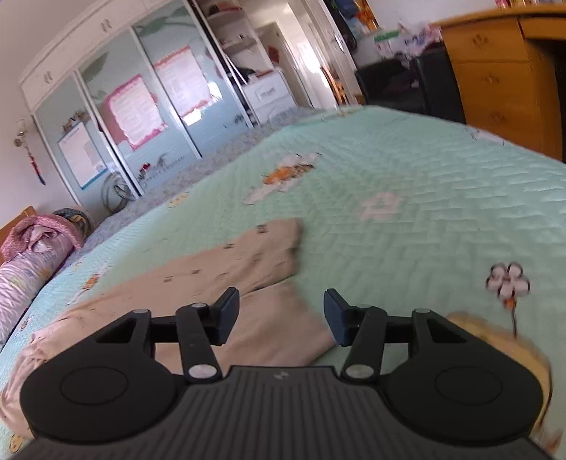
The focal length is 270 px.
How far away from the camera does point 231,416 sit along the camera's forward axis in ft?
0.141

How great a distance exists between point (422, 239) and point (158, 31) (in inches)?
105.65

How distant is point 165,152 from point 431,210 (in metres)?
2.464

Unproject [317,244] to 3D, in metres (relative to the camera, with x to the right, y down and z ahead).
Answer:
(0.034, 0.015, 0.263)

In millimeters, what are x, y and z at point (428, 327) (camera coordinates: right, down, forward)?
(47, 32, 73)

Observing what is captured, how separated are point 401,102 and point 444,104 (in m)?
0.332

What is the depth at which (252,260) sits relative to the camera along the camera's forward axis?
0.272 metres

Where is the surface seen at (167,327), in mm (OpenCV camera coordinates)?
(-42, 35, 87)

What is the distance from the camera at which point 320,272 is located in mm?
226

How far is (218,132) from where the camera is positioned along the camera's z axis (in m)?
2.270

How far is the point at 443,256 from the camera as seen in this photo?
0.173 meters

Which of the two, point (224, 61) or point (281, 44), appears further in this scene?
point (281, 44)

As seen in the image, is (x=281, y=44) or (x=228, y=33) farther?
(x=281, y=44)

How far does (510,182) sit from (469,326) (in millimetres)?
169

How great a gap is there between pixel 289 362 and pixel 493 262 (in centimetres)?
15.8

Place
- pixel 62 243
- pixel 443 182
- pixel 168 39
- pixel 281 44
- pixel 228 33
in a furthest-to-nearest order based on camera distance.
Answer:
pixel 281 44
pixel 228 33
pixel 168 39
pixel 62 243
pixel 443 182

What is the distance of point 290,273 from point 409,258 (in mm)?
106

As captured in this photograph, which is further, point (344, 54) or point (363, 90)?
point (344, 54)

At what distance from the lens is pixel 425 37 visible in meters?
1.159

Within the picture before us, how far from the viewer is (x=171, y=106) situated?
2.082 metres

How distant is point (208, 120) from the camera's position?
2.209 metres

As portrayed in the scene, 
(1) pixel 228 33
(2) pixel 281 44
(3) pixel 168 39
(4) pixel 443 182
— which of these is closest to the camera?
(4) pixel 443 182

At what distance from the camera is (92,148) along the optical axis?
2047 mm
